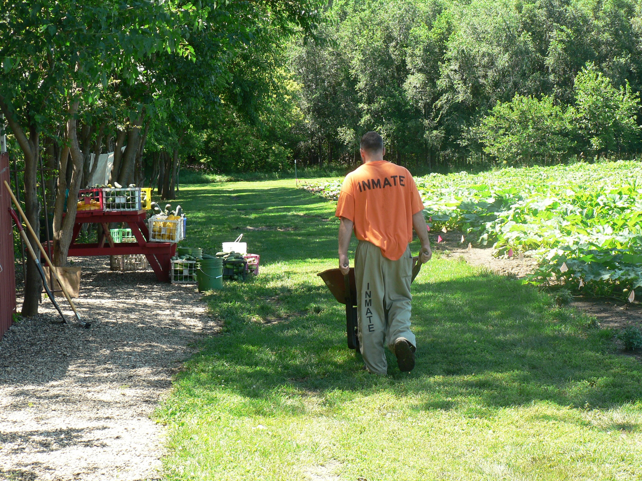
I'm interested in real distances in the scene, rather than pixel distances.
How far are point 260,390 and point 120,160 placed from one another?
16.8 m

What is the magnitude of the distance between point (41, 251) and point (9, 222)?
0.49m

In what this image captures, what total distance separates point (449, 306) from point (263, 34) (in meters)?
15.1

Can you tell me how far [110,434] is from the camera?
306 inches

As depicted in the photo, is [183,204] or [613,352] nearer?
[613,352]

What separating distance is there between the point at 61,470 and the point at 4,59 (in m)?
4.22

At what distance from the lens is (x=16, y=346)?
38.1 ft

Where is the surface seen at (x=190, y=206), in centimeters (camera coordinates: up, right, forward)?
(143, -542, 5097)

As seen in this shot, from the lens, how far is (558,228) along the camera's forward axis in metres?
15.9

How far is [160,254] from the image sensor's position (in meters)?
18.9

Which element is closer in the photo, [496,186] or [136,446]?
[136,446]

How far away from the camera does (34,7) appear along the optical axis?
396 inches

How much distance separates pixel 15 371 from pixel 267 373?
2.09 meters

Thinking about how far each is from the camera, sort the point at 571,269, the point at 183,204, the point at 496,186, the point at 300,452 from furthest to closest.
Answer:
the point at 183,204
the point at 496,186
the point at 571,269
the point at 300,452

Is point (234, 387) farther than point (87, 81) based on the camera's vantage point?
No

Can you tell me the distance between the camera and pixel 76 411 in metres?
8.55

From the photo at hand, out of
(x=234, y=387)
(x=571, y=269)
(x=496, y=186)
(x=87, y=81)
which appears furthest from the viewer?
(x=496, y=186)

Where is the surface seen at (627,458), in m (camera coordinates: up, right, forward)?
(-1.23, 1.72, 6.91)

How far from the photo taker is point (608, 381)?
915 centimetres

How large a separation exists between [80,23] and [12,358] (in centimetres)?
301

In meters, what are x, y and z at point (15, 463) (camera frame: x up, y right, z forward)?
(-1.25, -1.72, 6.90)

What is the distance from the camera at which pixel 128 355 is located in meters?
11.4

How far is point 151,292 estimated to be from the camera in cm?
1745
